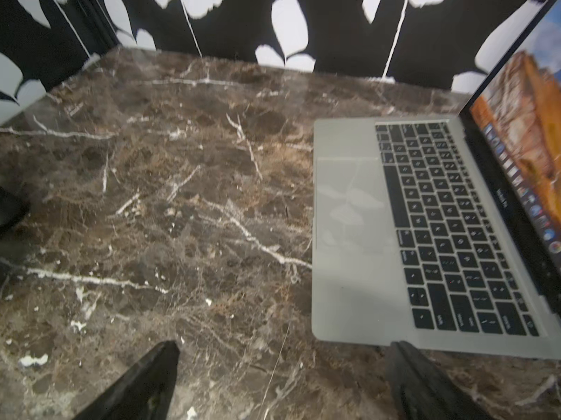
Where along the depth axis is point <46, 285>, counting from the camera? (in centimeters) 27.9 cm
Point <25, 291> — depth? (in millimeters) 277 mm
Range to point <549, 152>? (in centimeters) 23.2 cm
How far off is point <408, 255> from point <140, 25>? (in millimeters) 761 mm
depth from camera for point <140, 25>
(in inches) 23.5 in
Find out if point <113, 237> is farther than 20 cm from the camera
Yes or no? yes
